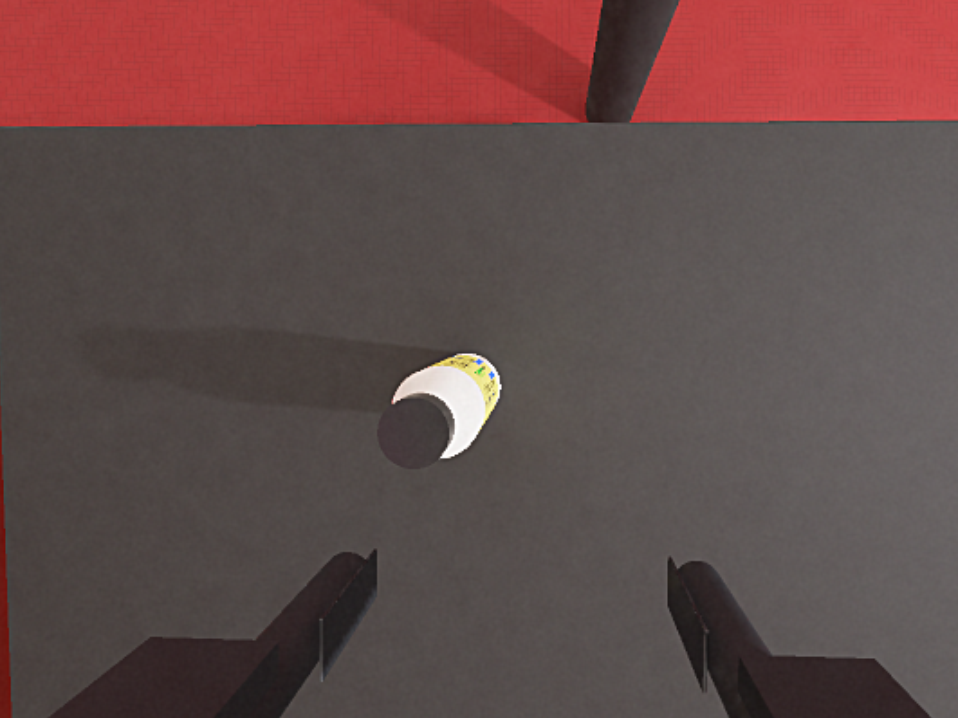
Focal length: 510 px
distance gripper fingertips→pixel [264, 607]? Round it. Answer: 32 cm
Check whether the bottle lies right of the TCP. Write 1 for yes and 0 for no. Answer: 0
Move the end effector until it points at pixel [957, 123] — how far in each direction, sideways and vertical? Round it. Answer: right by 27 cm, up by 19 cm
